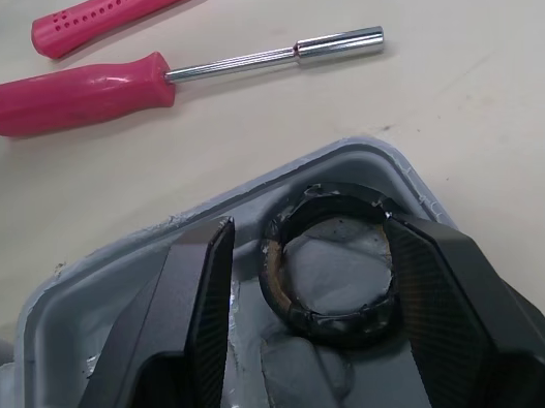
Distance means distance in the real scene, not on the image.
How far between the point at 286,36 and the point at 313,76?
32 millimetres

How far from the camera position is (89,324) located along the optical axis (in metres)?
0.13

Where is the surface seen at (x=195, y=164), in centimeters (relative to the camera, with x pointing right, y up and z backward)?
(-3.1, 1.6, -16.6)

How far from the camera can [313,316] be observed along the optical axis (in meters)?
0.11

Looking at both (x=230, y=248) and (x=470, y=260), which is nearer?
(x=470, y=260)

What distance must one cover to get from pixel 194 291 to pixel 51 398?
77 millimetres

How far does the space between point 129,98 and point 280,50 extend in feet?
0.23

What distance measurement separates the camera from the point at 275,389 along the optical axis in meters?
0.10

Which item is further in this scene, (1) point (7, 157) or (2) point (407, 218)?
(1) point (7, 157)

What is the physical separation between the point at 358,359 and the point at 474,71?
0.395ft

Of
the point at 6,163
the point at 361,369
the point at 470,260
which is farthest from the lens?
the point at 6,163

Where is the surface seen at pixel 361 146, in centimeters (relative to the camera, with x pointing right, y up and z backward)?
(2.6, 1.7, -12.0)

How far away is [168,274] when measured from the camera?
0.242 feet

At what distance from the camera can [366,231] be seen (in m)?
0.12

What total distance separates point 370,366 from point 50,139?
0.577ft

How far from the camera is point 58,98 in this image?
0.573ft

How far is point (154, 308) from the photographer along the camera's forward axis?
6.7 cm

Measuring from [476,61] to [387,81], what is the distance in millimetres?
36

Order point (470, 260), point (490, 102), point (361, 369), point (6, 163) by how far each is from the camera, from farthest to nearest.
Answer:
point (6, 163)
point (490, 102)
point (361, 369)
point (470, 260)

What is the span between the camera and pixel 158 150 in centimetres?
17.5

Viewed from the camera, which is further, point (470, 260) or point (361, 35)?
point (361, 35)

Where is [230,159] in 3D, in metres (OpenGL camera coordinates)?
(-0.017, 0.018, -0.163)

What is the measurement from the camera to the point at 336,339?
102 mm
